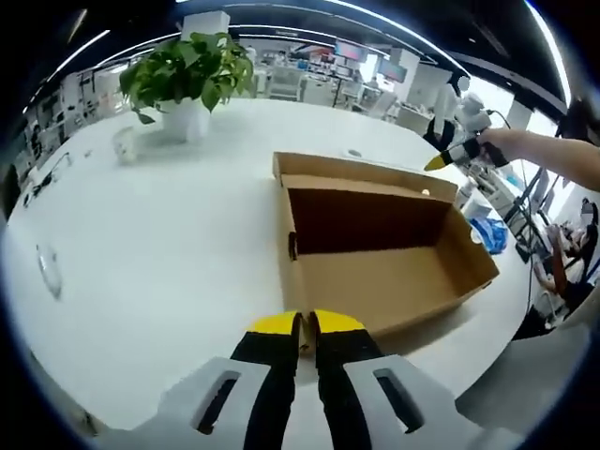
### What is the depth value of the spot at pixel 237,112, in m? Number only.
0.641

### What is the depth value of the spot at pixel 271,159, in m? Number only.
0.418

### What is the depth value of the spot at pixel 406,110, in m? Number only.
3.235

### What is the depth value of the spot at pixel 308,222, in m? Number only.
0.242

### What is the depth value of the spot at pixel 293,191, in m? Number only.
0.207

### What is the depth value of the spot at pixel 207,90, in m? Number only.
0.296

